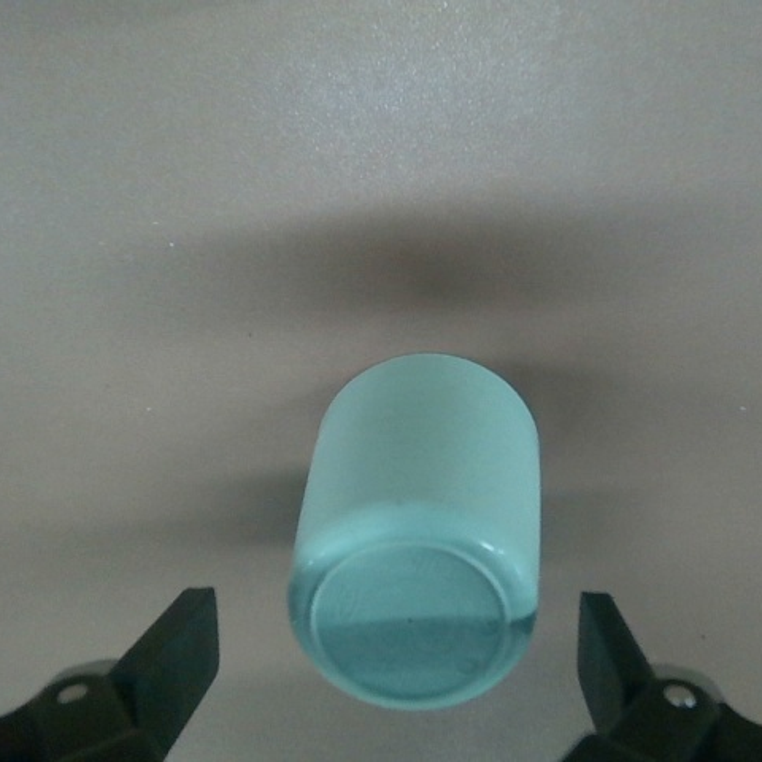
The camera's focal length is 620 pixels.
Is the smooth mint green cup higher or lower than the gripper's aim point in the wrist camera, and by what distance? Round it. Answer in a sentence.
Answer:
Move 0.02m up.
